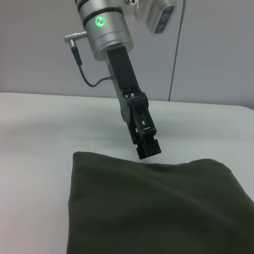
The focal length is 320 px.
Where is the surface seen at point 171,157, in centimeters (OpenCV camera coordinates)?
(7.0, 4.8, 50.1)

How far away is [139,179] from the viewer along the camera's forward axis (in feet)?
1.373

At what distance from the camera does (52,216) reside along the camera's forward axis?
0.351m

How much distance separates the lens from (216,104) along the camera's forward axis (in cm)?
78.0

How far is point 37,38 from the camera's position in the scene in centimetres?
66.3

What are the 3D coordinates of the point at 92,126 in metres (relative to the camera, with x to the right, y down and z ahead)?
(-0.061, -0.001, 0.583)

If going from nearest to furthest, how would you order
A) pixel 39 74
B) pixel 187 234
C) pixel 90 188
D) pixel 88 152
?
pixel 187 234 → pixel 90 188 → pixel 88 152 → pixel 39 74

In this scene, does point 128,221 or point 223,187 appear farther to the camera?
point 223,187

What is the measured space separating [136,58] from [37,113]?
0.817 feet

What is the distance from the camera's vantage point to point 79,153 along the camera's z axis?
1.573 ft

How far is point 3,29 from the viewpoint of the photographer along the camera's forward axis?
25.49 inches

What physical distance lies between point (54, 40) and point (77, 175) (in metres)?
0.353

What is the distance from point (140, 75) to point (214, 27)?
19.7cm

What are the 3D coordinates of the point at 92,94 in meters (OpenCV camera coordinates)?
(-0.077, -0.074, 0.730)

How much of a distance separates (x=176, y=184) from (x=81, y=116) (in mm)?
274

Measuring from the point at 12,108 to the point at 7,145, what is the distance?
15.3 centimetres

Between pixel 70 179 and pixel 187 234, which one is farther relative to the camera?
pixel 70 179

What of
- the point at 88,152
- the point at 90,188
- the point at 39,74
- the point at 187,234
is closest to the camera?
the point at 187,234

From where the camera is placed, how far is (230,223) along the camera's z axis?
1.135 ft

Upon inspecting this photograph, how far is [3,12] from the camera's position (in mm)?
635

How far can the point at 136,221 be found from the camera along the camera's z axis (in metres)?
0.342

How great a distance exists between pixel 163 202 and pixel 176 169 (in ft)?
0.296

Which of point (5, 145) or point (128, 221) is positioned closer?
point (128, 221)
